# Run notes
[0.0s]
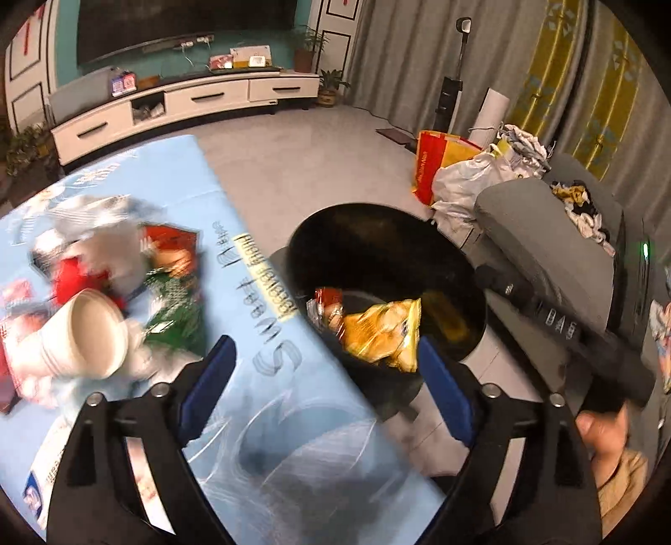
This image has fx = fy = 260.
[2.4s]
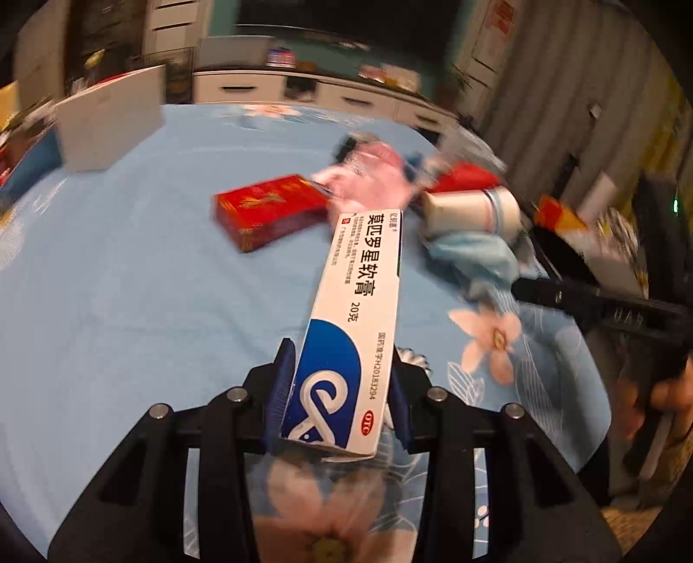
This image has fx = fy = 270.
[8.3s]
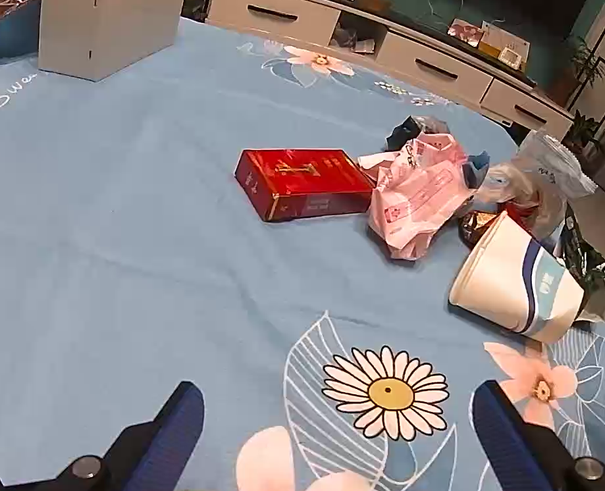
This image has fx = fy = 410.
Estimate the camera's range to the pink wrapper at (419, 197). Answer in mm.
It's about 283 mm away.

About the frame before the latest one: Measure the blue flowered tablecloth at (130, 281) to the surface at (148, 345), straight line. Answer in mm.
roughly 57 mm

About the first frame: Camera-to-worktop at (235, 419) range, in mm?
Depth: 149 mm.

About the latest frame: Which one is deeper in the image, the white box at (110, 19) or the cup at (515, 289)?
Probably the white box.

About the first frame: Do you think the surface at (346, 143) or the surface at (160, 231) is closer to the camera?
The surface at (160, 231) is closer.

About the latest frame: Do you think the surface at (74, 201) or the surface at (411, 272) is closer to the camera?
It's the surface at (74, 201).

